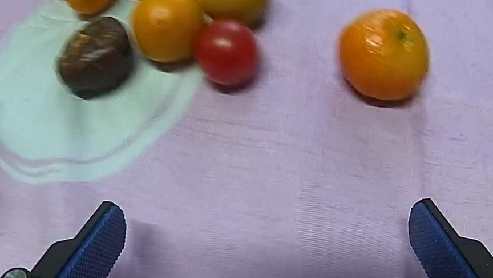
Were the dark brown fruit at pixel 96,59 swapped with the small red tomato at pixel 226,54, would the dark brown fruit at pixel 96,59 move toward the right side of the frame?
Yes
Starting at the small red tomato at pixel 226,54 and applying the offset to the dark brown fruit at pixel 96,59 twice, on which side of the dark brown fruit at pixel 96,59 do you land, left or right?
Left
